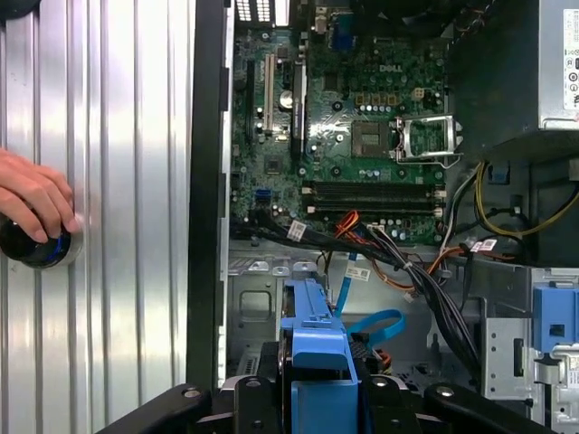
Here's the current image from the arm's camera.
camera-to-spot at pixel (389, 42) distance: 413 millimetres
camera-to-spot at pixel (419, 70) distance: 415 millimetres
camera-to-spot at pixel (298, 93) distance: 341 millimetres
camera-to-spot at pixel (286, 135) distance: 410 millimetres
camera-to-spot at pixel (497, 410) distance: 99 millimetres
